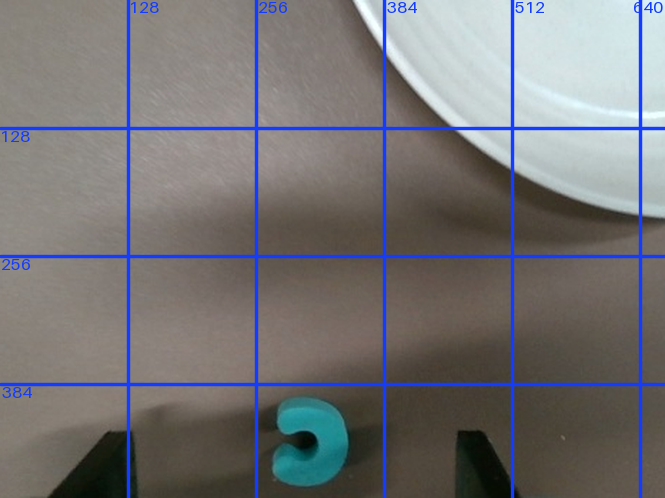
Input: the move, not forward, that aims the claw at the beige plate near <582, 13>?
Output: Slide 8.4 centimeters right and 12.7 centimeters up.
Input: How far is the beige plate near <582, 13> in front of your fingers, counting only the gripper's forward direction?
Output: 0.7 centimeters from the fingertips.
